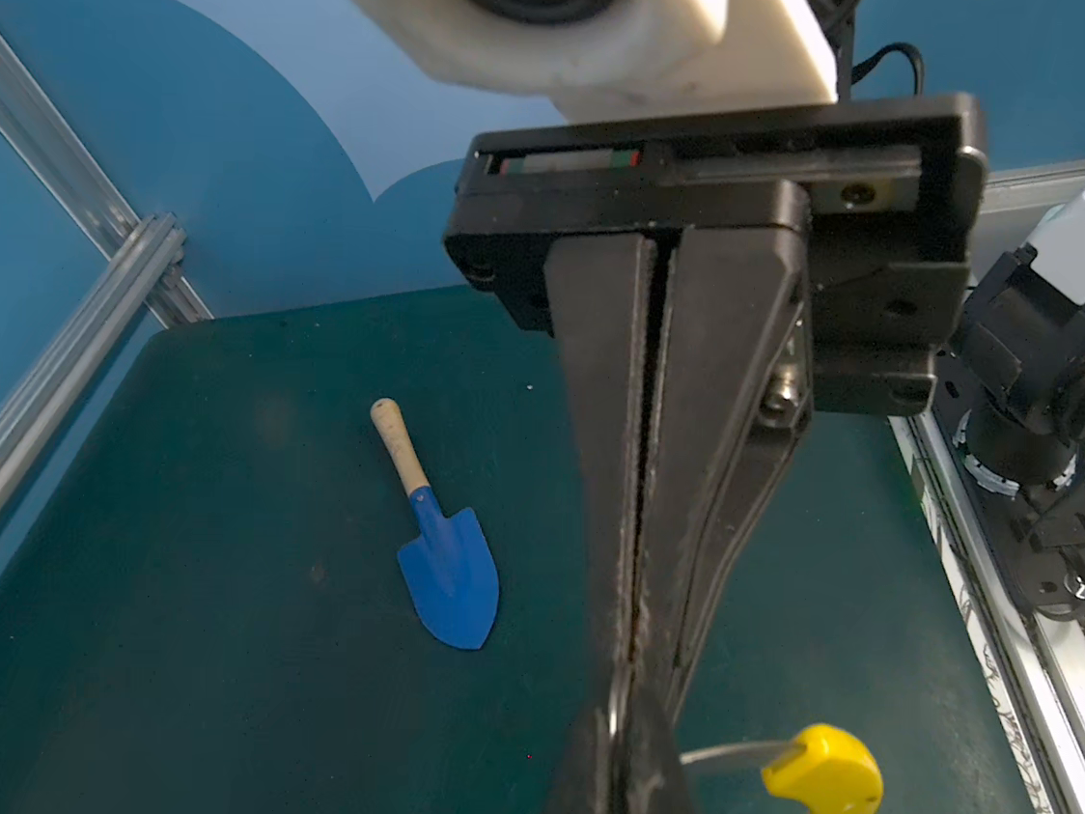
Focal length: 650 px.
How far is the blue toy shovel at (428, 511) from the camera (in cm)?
48.4
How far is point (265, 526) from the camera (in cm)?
50.8
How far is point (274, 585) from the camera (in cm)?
47.3
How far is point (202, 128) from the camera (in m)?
0.59
